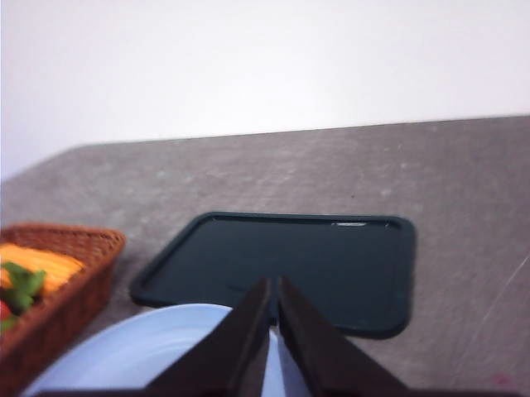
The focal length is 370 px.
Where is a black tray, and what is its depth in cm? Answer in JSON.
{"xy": [350, 262], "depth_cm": 34.9}
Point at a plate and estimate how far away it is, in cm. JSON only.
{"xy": [126, 356], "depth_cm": 30.0}
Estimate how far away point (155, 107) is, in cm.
86.6
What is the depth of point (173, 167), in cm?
70.7
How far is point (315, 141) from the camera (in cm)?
69.3
